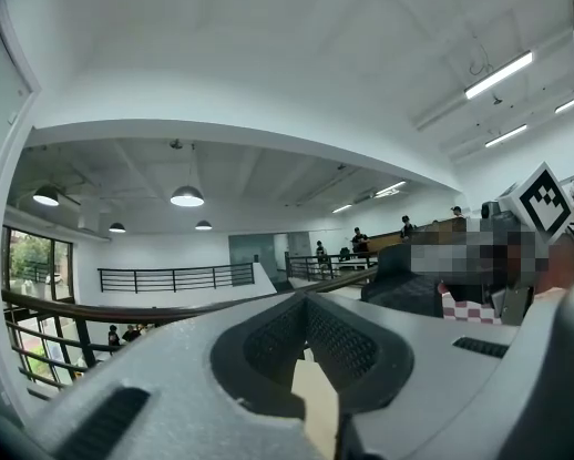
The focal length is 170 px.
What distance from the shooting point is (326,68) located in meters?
1.710

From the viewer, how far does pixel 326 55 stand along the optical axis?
1609 millimetres

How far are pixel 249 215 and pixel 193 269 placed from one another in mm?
3142

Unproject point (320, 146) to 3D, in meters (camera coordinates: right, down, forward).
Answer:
(0.309, -0.777, 1.420)

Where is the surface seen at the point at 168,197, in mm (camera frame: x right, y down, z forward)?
(-4295, -1064, 5402)

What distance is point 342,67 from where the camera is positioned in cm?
177.2

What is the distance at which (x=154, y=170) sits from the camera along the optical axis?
145.25 inches

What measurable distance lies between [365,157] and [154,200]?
713.1 cm

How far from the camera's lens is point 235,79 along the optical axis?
1.151 metres

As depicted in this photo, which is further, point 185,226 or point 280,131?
point 185,226

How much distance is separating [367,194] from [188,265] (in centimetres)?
779.8

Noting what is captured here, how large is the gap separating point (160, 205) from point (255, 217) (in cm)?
382.6

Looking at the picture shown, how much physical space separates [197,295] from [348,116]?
7300mm

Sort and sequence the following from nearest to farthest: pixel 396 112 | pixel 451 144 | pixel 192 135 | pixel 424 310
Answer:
pixel 424 310, pixel 192 135, pixel 396 112, pixel 451 144

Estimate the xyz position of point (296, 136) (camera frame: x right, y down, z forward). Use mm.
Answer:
(68, -774, 1261)

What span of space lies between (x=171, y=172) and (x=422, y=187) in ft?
28.167

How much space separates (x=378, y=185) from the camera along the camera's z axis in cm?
622.7

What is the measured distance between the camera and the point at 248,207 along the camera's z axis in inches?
276.59

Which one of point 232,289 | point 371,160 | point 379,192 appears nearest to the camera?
point 371,160

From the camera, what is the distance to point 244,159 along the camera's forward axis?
13.128 ft

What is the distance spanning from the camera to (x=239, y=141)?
1.234m

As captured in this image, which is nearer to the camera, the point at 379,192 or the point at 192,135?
the point at 192,135

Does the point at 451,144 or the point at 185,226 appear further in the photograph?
the point at 185,226
